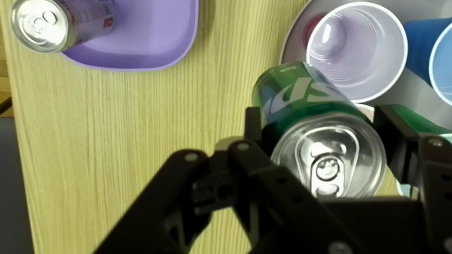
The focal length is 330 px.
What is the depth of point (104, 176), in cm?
47.4
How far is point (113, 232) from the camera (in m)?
0.09
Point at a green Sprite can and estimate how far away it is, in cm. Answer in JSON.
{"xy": [318, 130], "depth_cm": 14.8}
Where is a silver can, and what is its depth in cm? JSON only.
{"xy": [64, 17], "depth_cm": 29.9}
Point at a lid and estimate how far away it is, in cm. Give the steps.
Position in the image: (40, 23)
Opposite edges: (12, 22), (68, 22)
Size in pixels = 68 - 12 = 56 px
Real size ≈ 5.2 cm
Distance = focal length × real size / size in pixels = 330 × 5.2 / 56 = 30.6 cm
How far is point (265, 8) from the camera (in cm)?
40.5
